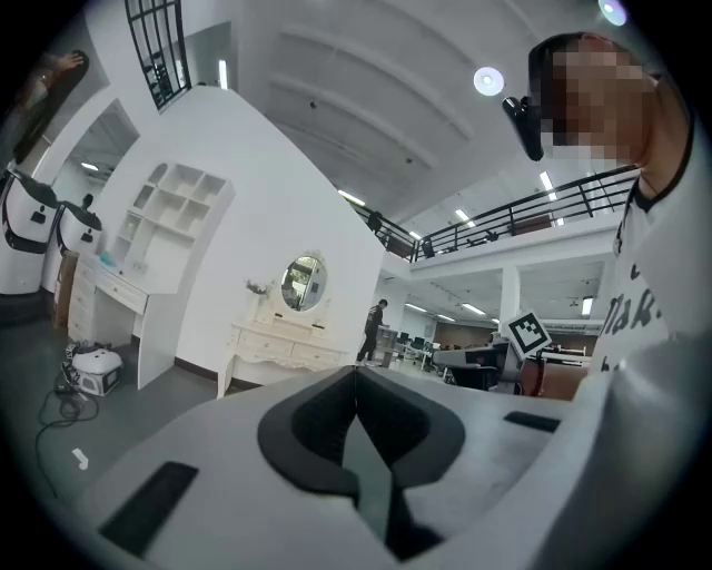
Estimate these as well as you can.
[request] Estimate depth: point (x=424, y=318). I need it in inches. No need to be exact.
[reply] ~251 in
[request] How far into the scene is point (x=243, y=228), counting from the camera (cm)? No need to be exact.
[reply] ~139 cm
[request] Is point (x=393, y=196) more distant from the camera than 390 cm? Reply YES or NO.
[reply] YES
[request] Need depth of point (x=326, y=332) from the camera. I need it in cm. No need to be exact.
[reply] ~165 cm
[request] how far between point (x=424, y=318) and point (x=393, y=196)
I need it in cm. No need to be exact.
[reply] ~489 cm
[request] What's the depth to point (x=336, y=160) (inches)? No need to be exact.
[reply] ~190 in
